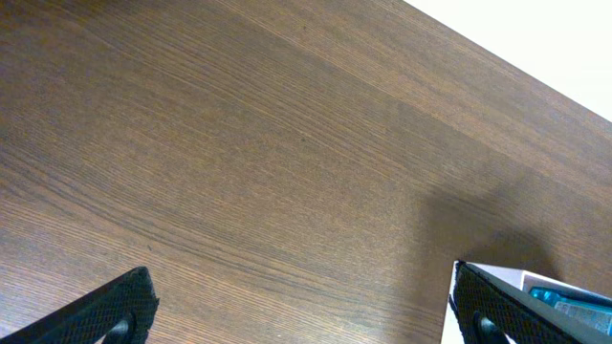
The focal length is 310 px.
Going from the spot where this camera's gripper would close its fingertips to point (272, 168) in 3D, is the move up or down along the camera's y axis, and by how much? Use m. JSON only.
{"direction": "up", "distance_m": 0.038}

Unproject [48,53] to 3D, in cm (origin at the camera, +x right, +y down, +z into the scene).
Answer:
(-26.1, -12.0, 31.1)

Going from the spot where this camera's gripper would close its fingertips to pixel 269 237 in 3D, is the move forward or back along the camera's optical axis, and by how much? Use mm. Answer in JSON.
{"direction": "forward", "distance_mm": 238}

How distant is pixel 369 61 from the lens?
0.41 meters

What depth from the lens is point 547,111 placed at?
0.47 meters

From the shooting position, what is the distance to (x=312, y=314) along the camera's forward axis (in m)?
0.33

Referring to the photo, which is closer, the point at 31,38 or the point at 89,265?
the point at 89,265

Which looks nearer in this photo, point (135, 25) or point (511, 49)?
point (135, 25)

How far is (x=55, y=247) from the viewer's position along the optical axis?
282 millimetres

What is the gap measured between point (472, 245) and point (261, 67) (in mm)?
346

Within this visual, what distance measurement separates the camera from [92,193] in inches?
11.72

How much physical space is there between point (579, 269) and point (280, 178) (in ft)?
1.45

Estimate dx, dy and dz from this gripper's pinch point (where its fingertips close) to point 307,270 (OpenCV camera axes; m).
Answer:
(0.002, 0.073, 0.242)

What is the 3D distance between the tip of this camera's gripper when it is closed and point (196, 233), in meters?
0.25

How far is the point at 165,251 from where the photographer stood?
1.001 ft

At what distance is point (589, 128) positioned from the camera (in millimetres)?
491

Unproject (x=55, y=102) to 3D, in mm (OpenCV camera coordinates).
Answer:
(-248, -70, 304)

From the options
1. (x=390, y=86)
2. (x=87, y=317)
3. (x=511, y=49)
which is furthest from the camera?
(x=511, y=49)

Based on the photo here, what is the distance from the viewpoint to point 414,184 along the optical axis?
391 mm

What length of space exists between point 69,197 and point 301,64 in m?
0.28

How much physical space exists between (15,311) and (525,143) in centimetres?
62.3

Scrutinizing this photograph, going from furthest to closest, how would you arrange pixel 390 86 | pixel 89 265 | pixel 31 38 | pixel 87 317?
pixel 390 86 > pixel 31 38 > pixel 89 265 > pixel 87 317

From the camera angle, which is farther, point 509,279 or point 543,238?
point 543,238

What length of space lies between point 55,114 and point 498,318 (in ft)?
1.26

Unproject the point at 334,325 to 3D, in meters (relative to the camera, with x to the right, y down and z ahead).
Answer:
(0.030, 0.165, 0.334)

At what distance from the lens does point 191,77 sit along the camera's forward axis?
344 millimetres

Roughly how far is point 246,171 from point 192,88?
11.0 cm
